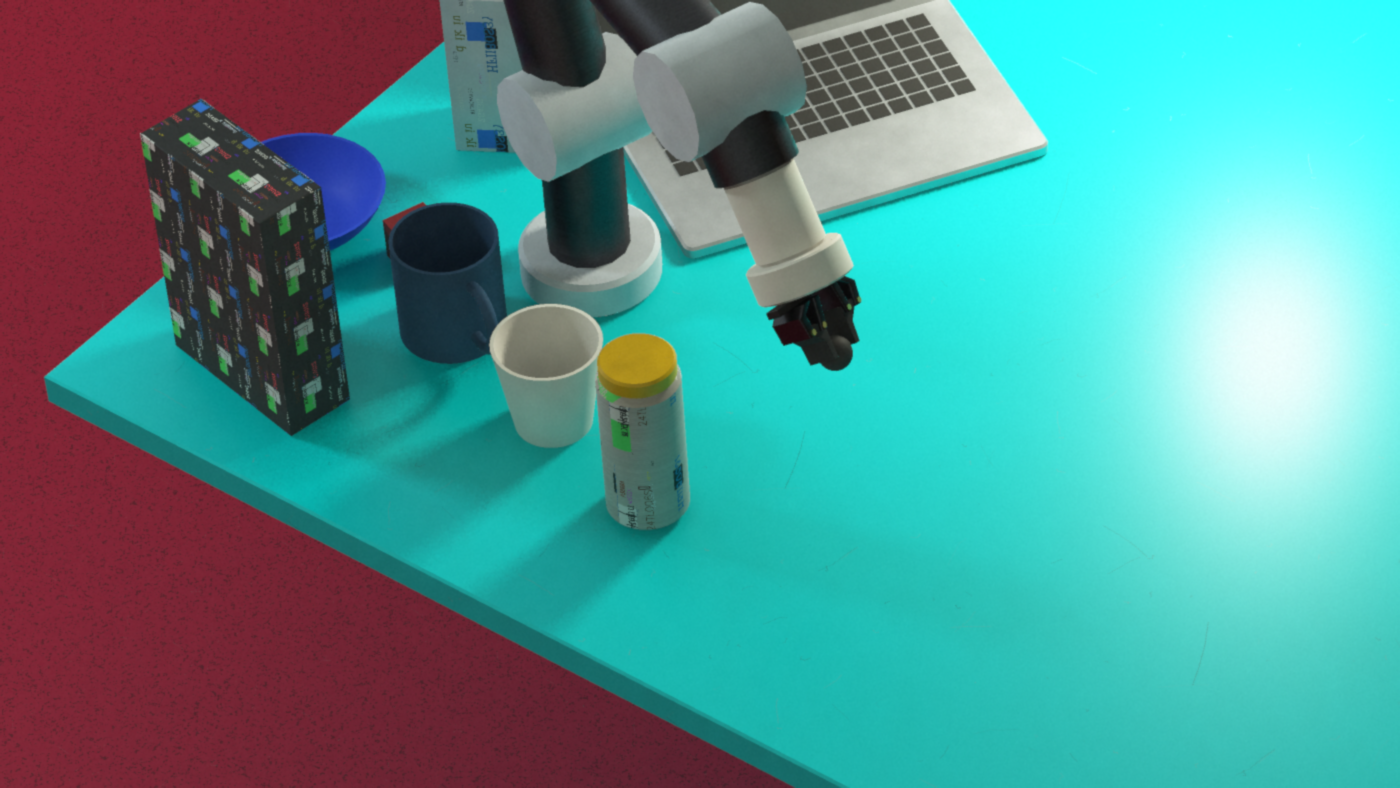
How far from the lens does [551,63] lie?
12.143ft

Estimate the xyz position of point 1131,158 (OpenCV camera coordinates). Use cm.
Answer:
(35.2, -19.2, 394.1)

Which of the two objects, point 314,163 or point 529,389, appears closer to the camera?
point 529,389

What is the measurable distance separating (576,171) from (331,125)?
124.5 cm

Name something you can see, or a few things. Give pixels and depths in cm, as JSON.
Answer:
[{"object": "jar", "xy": [642, 431], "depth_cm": 357.6}, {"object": "cup", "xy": [548, 371], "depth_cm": 375.3}]

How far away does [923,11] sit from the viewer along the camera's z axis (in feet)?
13.368

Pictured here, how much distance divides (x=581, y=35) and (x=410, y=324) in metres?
0.275

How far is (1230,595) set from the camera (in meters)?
3.573

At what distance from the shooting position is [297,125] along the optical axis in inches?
195.50

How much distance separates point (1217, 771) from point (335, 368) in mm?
773

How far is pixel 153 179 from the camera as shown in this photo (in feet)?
12.156

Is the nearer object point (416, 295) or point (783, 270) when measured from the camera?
point (783, 270)

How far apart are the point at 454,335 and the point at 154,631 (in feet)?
2.553

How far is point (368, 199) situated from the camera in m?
3.921

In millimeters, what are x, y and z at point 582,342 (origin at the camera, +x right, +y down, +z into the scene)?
(-91, -40, 3725)

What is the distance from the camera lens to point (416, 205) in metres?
3.884

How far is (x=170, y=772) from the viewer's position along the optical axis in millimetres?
4314

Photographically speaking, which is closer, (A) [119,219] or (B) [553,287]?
(B) [553,287]
